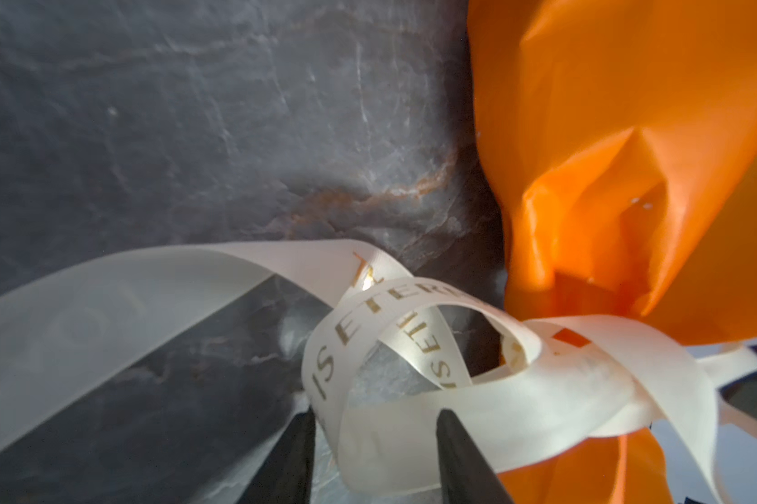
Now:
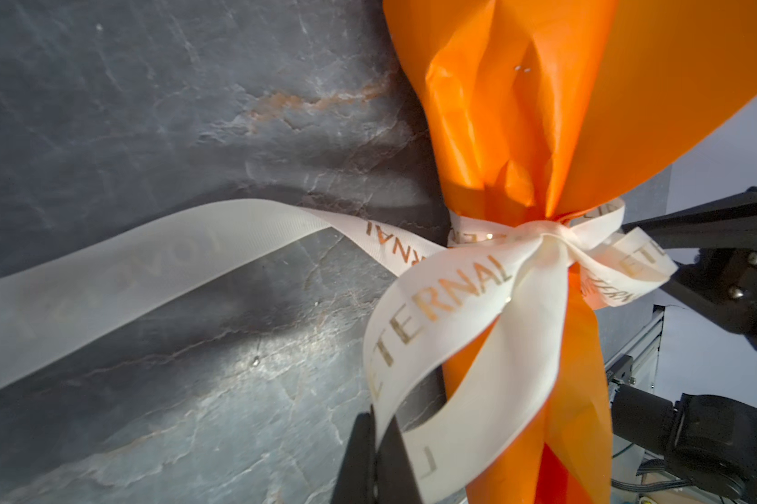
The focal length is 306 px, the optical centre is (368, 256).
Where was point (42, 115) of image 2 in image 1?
[9, 228]
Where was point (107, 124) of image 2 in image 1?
[102, 236]
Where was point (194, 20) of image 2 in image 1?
[238, 104]
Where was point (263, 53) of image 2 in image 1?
[314, 144]
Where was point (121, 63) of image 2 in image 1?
[136, 156]
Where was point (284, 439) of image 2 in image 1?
out of view
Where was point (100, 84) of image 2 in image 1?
[102, 185]
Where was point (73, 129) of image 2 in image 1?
[53, 245]
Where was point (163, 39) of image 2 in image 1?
[195, 127]
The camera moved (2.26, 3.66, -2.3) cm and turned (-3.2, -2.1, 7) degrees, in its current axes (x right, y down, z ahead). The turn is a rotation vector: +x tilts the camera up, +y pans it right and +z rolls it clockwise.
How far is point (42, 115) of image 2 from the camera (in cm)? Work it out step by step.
In image 1: (9, 228)
Lens distortion: small, but non-square pixels can throw off triangulation
Estimated depth ≈ 8.4 cm
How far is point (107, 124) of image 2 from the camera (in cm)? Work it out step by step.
In image 1: (102, 236)
Lens distortion: small, but non-square pixels can throw off triangulation
Estimated depth ≈ 9.2 cm
